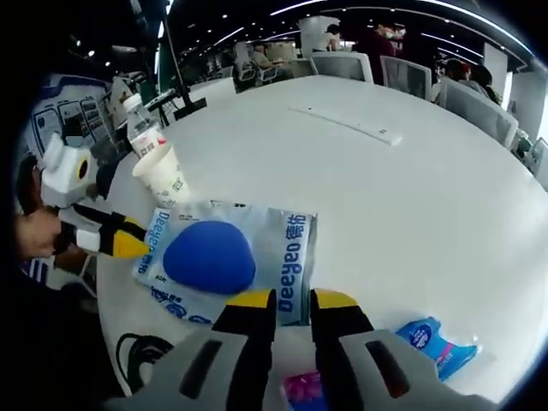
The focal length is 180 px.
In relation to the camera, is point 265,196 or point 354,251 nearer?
point 354,251

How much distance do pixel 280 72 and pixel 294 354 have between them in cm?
430.1

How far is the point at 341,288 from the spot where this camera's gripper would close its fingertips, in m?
0.05

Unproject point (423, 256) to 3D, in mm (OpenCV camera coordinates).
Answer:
(149, 53, 155)

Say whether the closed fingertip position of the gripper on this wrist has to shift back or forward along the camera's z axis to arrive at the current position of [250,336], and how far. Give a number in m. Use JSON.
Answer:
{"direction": "back", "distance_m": 0.067}

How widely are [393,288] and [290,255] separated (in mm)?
107

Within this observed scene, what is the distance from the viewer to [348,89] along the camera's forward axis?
2.015 ft

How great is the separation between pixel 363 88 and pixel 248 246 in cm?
83.7

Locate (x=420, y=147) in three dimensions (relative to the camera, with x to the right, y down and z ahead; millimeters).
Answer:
(277, -128, 290)

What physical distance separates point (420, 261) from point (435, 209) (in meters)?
0.09

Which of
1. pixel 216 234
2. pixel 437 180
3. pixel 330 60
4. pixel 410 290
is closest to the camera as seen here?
pixel 410 290

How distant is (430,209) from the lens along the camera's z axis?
19.3 cm

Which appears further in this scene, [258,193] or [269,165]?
[269,165]

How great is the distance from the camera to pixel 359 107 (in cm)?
44.7

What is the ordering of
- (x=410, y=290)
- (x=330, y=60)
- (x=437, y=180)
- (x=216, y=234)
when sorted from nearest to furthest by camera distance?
(x=410, y=290) → (x=216, y=234) → (x=437, y=180) → (x=330, y=60)

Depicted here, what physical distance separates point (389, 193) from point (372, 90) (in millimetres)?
689

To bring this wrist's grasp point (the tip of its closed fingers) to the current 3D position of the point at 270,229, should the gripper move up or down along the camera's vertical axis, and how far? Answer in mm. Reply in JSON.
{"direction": "up", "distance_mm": 35}

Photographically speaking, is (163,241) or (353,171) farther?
(353,171)

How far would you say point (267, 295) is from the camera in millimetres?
97

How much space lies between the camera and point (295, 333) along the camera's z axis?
0.426 ft

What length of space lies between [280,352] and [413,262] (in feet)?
0.52

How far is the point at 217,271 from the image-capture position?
0.522 feet

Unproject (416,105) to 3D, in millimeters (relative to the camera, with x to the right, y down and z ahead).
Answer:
(505, -408, 495)

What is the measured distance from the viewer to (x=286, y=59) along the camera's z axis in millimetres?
3002

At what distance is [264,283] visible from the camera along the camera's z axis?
0.15 m

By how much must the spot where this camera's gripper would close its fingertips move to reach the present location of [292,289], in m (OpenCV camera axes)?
(-0.008, 0.012, 0.011)

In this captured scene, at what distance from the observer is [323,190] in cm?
23.7
